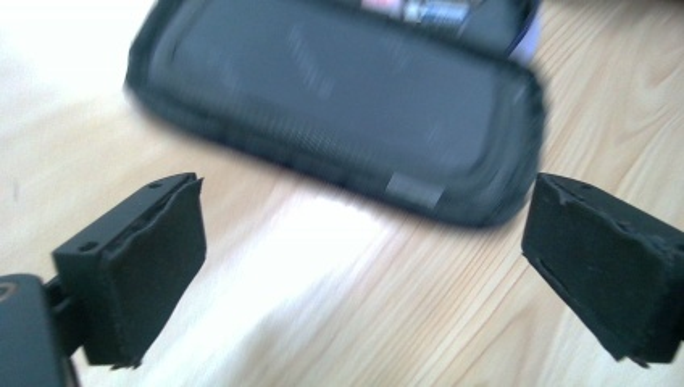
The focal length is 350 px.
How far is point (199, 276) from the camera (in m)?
0.150
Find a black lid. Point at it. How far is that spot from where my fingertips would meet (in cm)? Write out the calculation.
Where the fingertips would meet: pixel (373, 213), depth ≈ 11.2 cm
Black lid: pixel (339, 104), depth ≈ 18.0 cm
Forward = object depth - fingertip depth = 18.0 - 11.2 = 6.8 cm
Right of the fingertips ≈ -1.1 cm
Down from the fingertips ≈ -5.2 cm
Distance = √(forward² + right² + down²) = √(6.8² + (-1.1)² + (-5.2)²) = 8.6 cm
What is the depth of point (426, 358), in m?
0.139
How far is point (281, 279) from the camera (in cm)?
15.2
